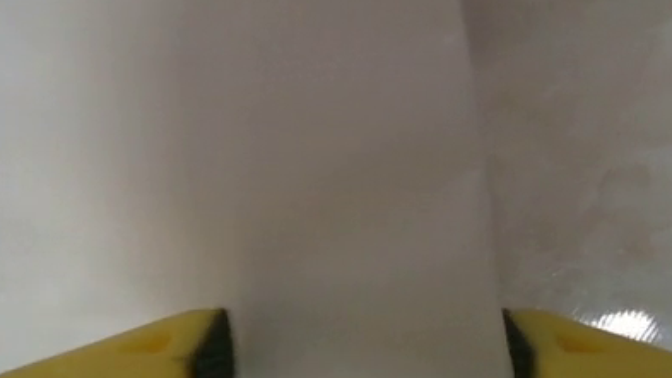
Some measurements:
> how far is the white paper at 327,100 in front of gripper along the direction its pointing
63 mm
> Tell me the sideways offset of the white paper at 327,100 relative to the end effector.
8 mm left
